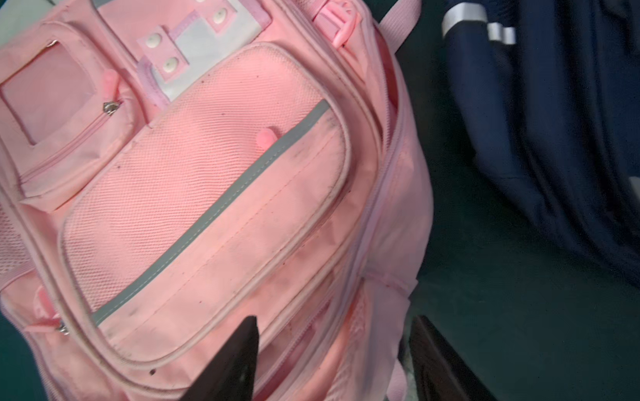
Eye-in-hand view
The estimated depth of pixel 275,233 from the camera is 155 millimeters.
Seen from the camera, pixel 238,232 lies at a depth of 159 millimeters.
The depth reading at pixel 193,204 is 168 millimeters.
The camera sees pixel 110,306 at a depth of 174 millimeters.
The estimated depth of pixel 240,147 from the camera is 165 millimeters.
